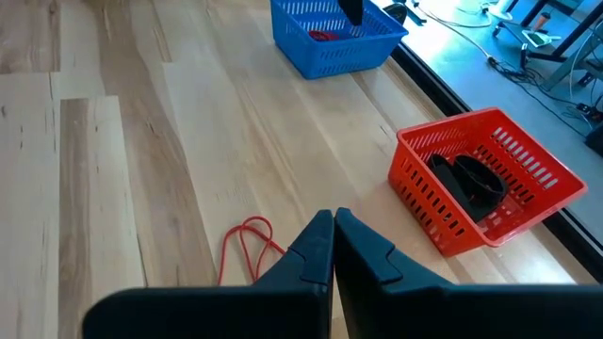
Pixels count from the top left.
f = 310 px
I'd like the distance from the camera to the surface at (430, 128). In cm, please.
Roughly 27.4 cm from the viewpoint.

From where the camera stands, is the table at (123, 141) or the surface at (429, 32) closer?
The table at (123, 141) is the nearer one.

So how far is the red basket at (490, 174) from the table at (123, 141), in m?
Roughly 0.327 m.

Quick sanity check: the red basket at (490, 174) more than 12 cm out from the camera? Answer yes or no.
Yes.

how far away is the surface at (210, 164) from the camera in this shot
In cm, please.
Maybe 26.1 cm.

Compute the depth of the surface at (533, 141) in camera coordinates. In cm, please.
Maybe 29.8 cm.

